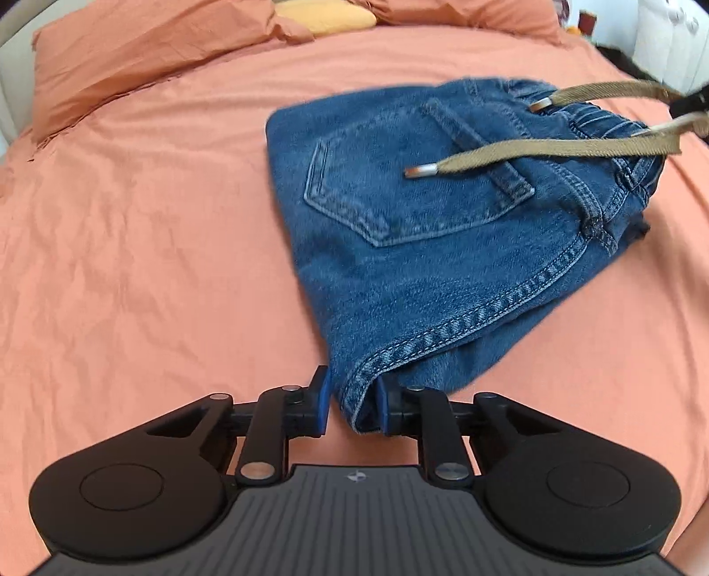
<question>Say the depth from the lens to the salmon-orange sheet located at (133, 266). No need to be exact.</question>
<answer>about 22cm</answer>
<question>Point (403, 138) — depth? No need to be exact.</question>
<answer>about 20cm</answer>
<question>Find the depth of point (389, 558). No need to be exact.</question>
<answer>about 4cm</answer>
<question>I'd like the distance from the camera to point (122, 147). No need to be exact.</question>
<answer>about 31cm</answer>
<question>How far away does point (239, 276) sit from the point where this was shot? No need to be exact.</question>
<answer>about 21cm</answer>
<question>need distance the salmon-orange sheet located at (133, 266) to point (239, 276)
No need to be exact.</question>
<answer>about 10cm</answer>
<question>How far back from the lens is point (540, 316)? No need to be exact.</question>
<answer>about 17cm</answer>
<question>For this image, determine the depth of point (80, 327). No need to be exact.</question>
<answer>about 20cm</answer>
